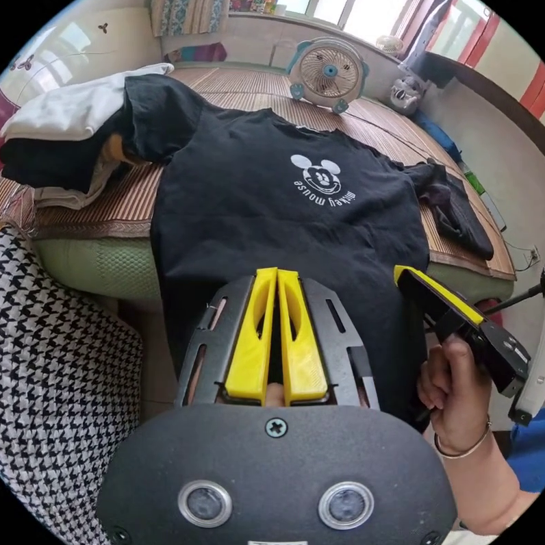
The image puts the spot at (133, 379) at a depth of 20.6 inches.
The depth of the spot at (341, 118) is 26.2 inches.
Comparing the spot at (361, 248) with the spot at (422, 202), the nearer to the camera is the spot at (361, 248).
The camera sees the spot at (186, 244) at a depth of 10.9 inches.
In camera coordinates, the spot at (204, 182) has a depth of 13.3 inches.
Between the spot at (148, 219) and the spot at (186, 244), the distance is 4.7 inches.
